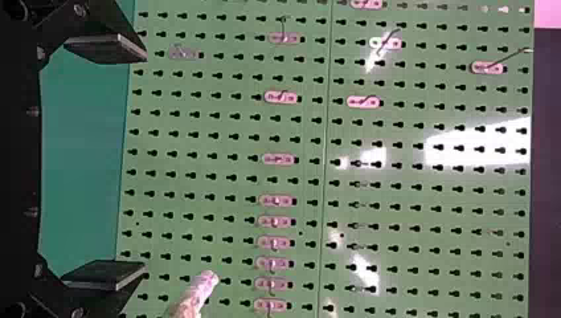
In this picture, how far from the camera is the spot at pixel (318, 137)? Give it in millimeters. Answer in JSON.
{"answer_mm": 697}
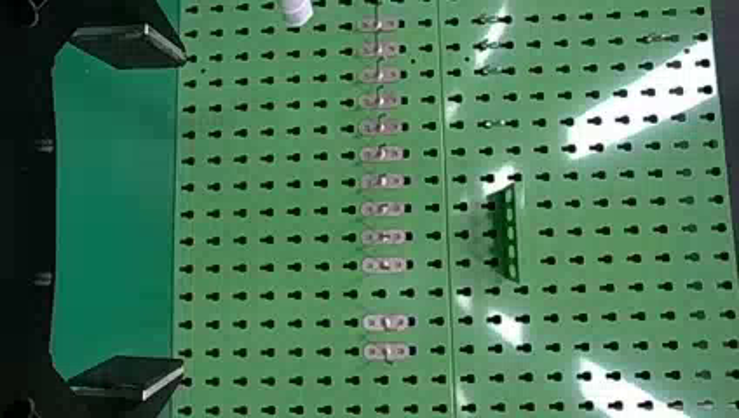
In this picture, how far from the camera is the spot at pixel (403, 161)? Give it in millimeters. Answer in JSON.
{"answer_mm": 685}
